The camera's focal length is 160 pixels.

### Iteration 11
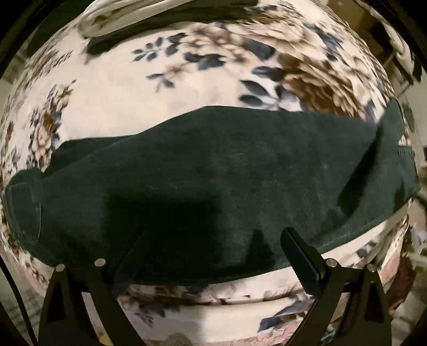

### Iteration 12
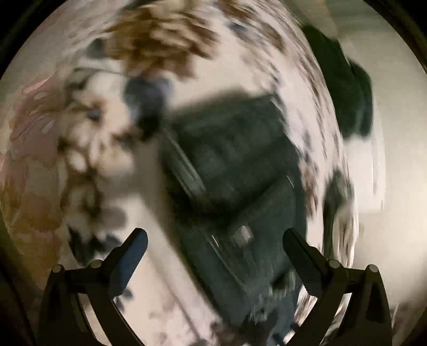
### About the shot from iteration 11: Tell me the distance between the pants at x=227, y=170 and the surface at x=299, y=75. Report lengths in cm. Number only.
20.3

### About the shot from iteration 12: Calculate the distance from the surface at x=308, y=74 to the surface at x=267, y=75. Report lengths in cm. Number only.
43.0

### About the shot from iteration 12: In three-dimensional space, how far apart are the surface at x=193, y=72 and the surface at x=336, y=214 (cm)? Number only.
50.8

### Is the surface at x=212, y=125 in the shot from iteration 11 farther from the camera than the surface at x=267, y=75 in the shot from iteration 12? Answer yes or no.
no

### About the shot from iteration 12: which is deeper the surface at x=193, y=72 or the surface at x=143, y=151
surface at x=193, y=72

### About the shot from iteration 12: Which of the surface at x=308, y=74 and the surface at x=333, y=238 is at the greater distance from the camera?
surface at x=308, y=74

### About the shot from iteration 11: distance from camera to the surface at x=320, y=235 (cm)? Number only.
15.4

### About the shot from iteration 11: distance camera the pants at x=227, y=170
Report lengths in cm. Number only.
16.3

